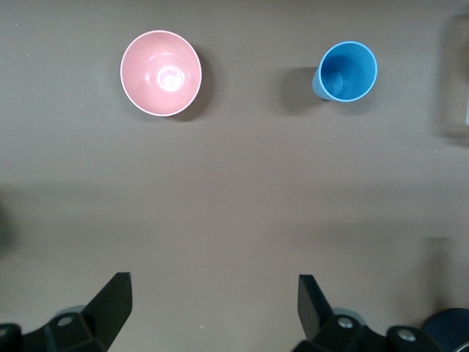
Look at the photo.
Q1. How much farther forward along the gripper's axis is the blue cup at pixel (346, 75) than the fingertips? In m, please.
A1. Looks like 0.342 meters.

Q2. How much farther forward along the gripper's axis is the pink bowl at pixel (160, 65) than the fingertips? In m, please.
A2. Looks like 0.366 meters.

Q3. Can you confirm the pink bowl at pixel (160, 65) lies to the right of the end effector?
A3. No.

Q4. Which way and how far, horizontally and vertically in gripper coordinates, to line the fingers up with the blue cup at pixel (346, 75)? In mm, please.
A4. Shift 202 millimeters right and 196 millimeters up.

